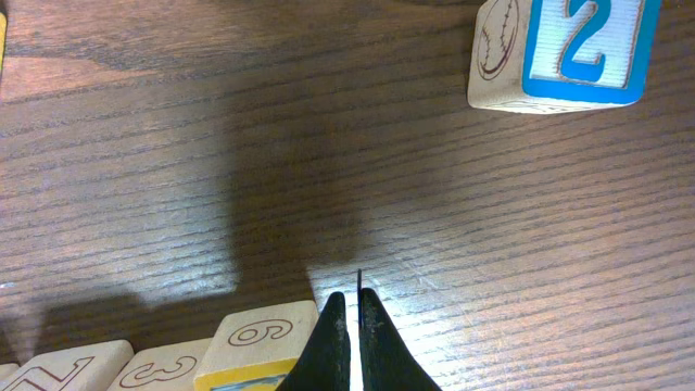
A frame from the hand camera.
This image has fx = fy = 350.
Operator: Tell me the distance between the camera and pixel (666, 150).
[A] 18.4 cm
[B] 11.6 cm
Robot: [B] 11.6 cm
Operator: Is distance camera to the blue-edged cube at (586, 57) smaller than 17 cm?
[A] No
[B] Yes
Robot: [B] Yes
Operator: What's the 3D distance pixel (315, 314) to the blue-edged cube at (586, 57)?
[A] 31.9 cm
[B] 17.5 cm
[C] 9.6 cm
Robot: [C] 9.6 cm
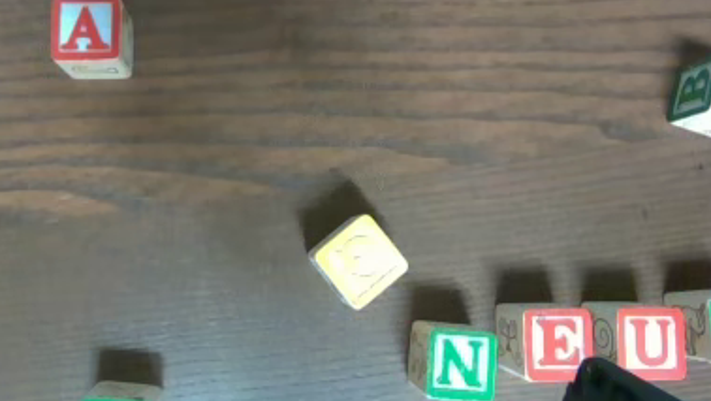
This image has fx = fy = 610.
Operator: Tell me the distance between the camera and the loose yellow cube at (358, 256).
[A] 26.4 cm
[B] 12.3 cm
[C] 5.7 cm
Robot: [A] 26.4 cm
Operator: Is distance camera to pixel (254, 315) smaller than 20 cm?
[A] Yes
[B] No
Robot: [B] No
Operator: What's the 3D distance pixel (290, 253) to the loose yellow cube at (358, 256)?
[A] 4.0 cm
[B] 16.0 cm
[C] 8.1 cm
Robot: [A] 4.0 cm
